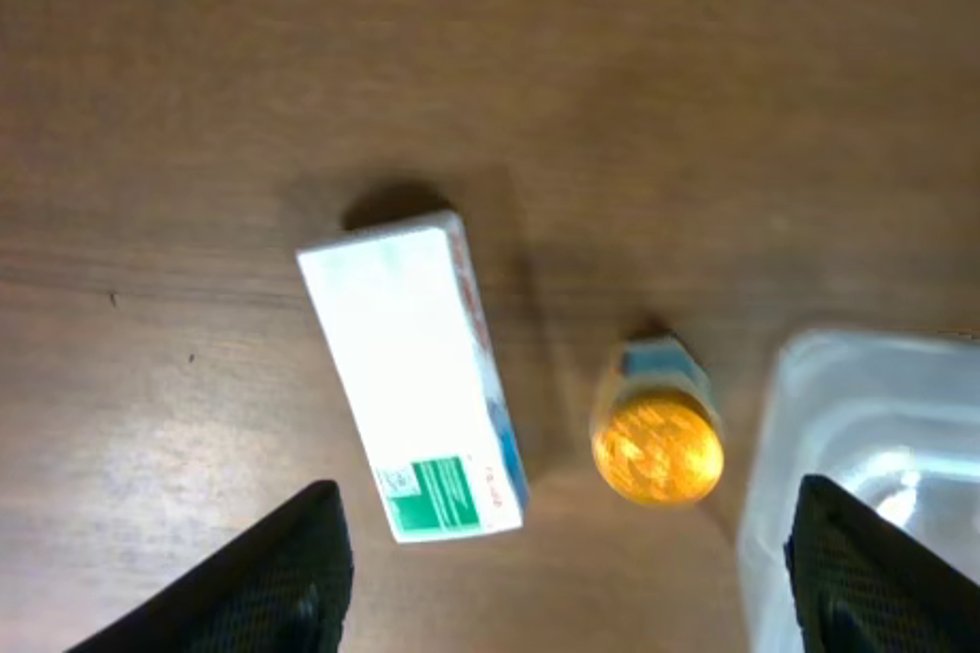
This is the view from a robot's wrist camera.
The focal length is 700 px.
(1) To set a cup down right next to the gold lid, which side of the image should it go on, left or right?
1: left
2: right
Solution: 2
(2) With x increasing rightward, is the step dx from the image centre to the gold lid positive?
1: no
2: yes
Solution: 2
